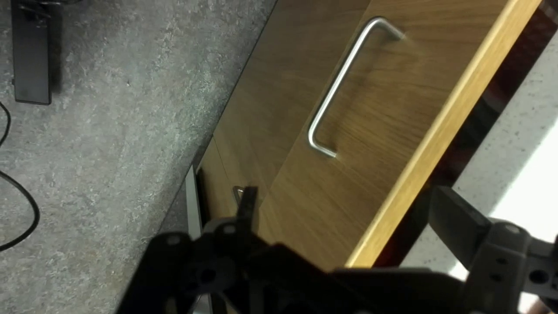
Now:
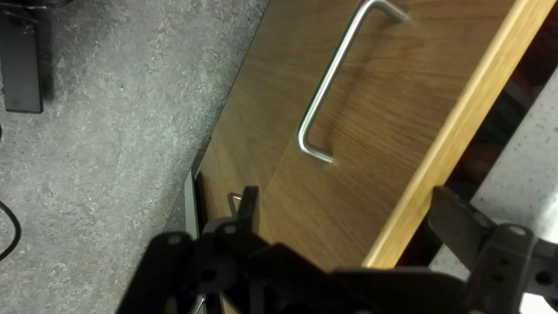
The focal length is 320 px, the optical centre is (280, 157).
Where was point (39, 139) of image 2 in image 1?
[44, 130]
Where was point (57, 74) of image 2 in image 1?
[66, 67]
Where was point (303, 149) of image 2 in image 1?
[311, 144]
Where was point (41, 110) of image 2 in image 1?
[49, 102]
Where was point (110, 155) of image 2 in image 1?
[113, 148]
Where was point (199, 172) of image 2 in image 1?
[200, 168]
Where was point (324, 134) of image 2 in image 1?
[329, 132]
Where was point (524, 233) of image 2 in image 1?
on the gripper
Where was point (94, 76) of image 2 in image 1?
[102, 71]
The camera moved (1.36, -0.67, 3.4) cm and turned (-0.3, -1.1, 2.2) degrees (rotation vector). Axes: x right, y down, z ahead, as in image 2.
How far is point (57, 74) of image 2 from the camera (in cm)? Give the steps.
Match in image 1: (66, 67)
Lens distortion: small
Without the rotation = (66, 67) rotated by (0.3, 1.1, -2.2) degrees = (71, 74)
Parallax in x = 71 - 57 = 14 px
Pixels from centre = 71 - 280 = -209 px
Depth = (focal length * move right - pixels from centre * move ahead) / parallax = (320 * 1.36 - (-209) * 3.4) / 14 = (435.2 - (-710.6)) / 14 = 1145.8 / 14 = 81.8 cm
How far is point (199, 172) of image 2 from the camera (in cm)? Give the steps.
Match in image 1: (200, 168)
Lens distortion: small
Without the rotation = (200, 168) rotated by (0.3, 1.1, -2.2) degrees = (207, 169)
Parallax in x = 207 - 199 = 8 px, too small to triangulate
Estimated depth ~ 83.5 cm
